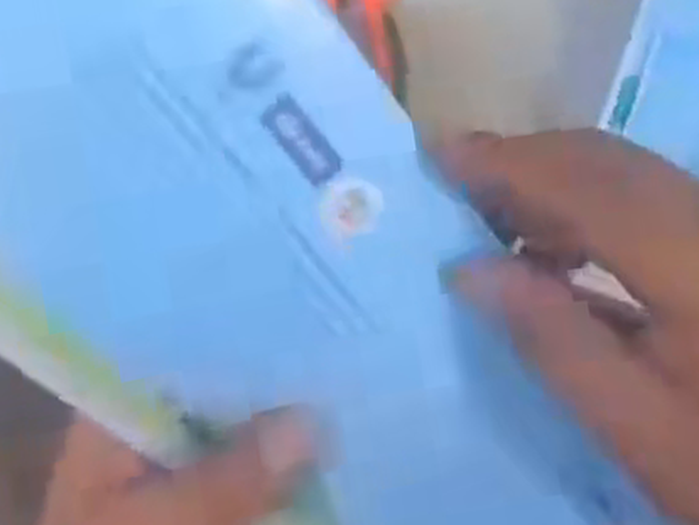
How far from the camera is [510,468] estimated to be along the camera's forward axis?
0.322 meters

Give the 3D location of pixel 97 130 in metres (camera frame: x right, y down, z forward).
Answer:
(-0.053, -0.028, 0.239)

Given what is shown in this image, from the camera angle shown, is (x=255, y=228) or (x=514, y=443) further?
(x=514, y=443)

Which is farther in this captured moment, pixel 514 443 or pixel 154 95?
pixel 514 443

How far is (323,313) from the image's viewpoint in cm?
27.7

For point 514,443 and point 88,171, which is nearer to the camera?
point 88,171

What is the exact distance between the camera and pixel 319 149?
256 mm

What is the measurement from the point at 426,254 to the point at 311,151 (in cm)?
4.2

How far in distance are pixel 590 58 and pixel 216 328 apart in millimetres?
307

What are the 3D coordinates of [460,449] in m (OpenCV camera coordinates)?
(0.031, 0.052, 0.317)

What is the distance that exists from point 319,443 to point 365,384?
0.093ft

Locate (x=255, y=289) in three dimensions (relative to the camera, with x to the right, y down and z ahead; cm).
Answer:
(-2.2, 0.6, 27.3)

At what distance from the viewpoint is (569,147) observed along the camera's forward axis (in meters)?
0.261

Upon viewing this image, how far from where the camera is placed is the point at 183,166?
0.247 m

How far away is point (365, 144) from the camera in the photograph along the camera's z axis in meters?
0.260

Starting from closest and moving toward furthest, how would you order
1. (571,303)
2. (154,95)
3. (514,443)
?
(154,95) → (571,303) → (514,443)

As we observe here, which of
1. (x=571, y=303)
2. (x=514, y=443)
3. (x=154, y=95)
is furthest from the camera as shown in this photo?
(x=514, y=443)

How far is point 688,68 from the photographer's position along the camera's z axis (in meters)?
0.470

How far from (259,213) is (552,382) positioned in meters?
0.083

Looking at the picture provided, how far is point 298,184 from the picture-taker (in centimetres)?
25.6

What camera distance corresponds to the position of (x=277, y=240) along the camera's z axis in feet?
0.859

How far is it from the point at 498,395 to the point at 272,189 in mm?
90
